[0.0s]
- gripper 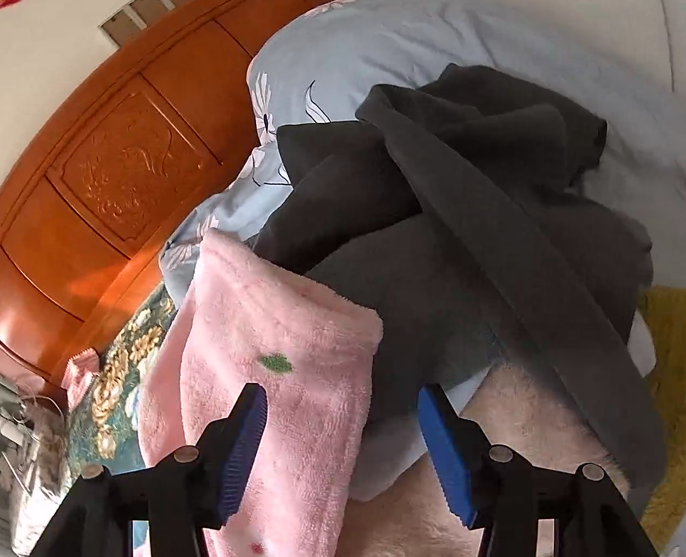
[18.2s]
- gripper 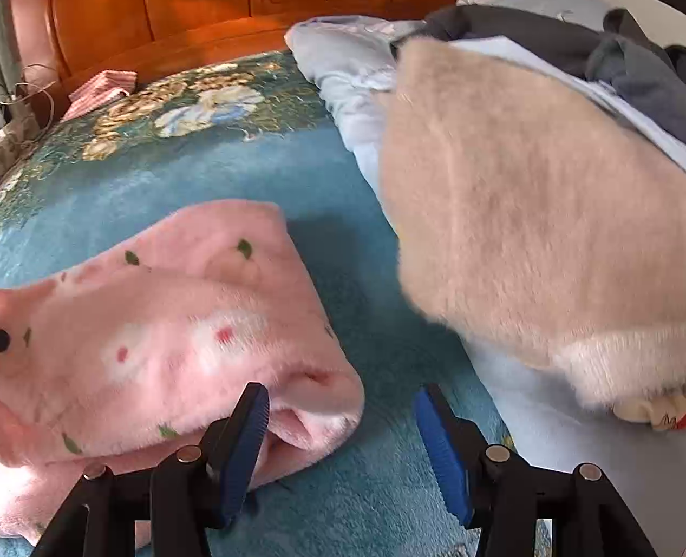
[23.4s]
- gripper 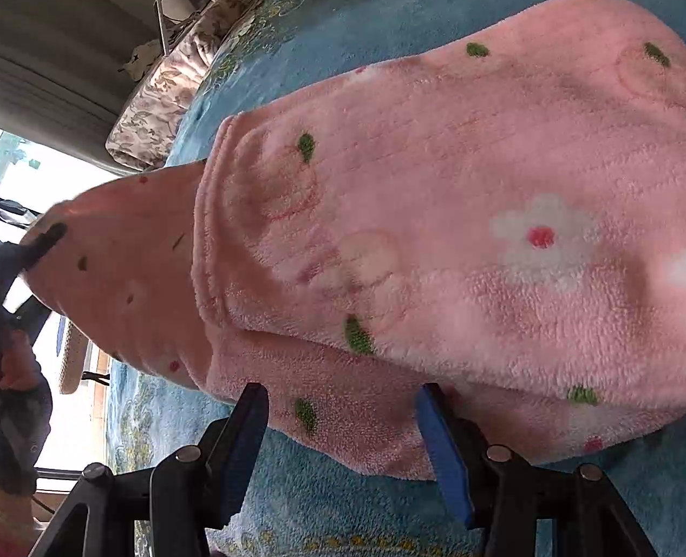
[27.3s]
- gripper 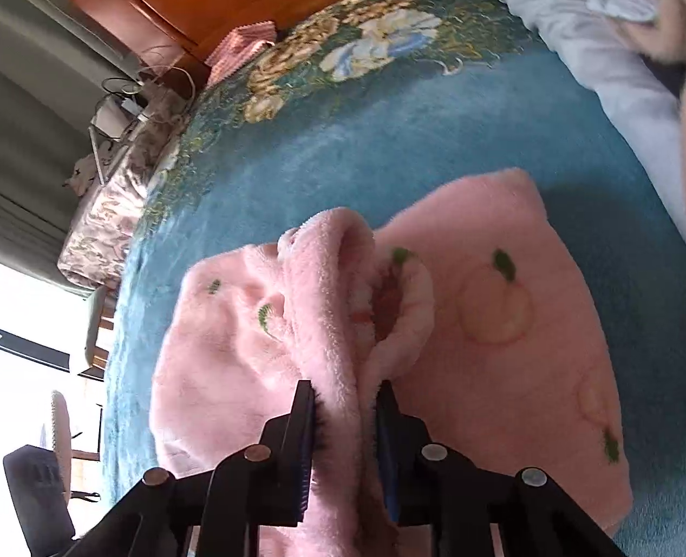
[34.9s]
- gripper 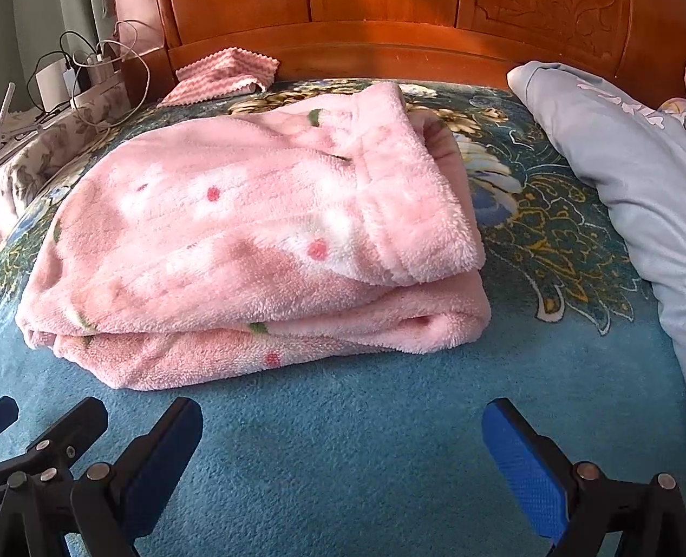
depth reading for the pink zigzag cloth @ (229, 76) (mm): 495
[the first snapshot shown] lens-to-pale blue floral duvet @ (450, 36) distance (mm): 366
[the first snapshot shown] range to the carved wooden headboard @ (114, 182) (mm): 721
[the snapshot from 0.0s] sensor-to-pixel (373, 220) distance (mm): 213
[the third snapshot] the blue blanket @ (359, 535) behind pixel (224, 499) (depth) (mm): 67
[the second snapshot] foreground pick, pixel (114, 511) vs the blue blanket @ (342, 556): pixel (114, 511)
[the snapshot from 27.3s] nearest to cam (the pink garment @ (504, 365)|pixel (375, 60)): pink garment @ (504, 365)
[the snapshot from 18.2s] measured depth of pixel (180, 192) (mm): 343
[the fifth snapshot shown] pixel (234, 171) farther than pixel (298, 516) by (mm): 46
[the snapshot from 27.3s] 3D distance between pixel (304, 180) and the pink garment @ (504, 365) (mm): 277
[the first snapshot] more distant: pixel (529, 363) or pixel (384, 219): pixel (384, 219)
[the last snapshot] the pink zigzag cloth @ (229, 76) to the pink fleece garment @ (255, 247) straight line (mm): 530
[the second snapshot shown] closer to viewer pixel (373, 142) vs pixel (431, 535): pixel (431, 535)
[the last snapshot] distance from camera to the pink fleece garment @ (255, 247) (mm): 137
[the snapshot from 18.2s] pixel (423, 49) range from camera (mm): 173
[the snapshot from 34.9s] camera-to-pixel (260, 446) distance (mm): 143
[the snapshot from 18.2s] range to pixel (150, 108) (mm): 533
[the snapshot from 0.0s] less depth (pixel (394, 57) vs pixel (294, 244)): pixel (294, 244)
